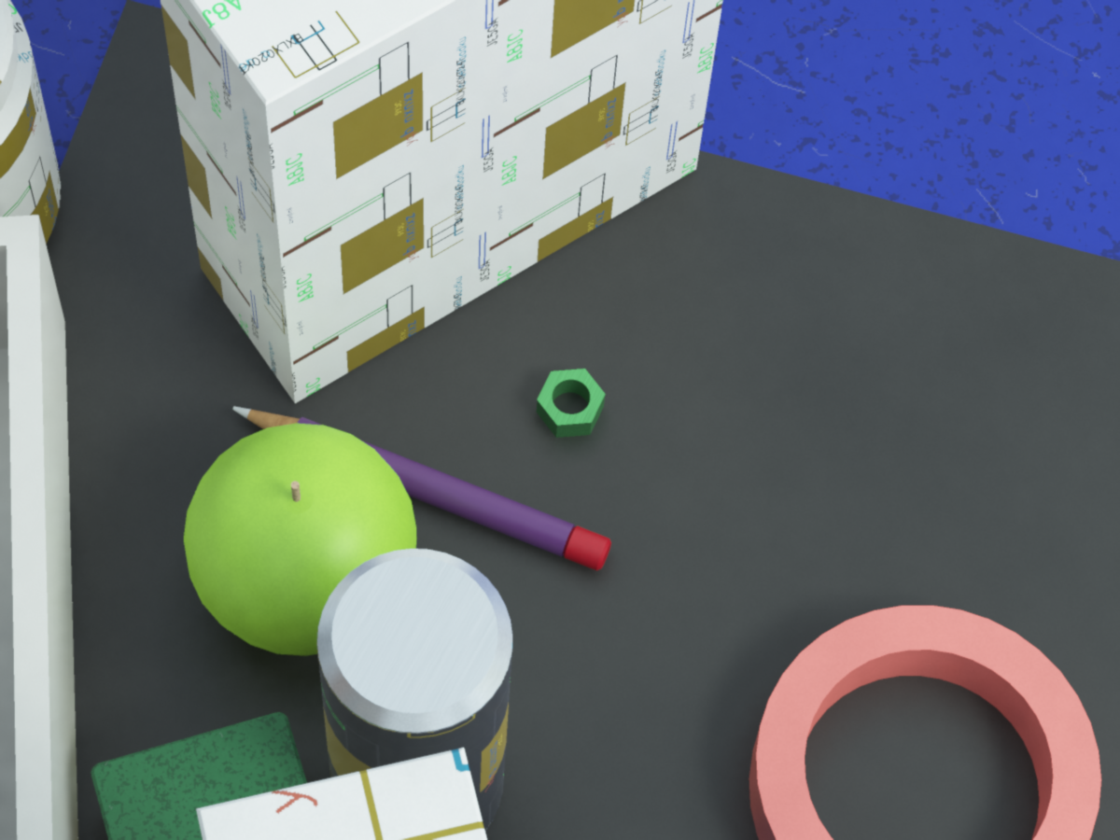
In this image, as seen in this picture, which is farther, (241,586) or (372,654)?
(241,586)

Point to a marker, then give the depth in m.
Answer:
(478, 504), 0.995 m

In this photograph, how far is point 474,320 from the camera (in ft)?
3.390

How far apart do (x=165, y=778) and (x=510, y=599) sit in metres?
0.132

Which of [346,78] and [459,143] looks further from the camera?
[459,143]

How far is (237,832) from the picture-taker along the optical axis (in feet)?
2.145

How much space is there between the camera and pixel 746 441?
101.9cm

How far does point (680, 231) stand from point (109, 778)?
0.899 feet

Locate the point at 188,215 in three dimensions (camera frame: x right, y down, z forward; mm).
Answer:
(-124, -69, 1045)

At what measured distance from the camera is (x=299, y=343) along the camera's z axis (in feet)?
3.217

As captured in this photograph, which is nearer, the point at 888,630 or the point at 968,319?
the point at 888,630

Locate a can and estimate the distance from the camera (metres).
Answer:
(417, 667), 0.841 metres

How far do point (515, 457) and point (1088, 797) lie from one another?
0.213m

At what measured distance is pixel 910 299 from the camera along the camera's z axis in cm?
104.2

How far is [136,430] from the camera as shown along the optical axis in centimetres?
101.3

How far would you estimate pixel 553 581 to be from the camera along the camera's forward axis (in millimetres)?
996

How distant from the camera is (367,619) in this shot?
2.776 feet

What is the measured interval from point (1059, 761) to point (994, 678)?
33mm

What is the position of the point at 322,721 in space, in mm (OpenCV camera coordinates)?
(-74, 94, 974)
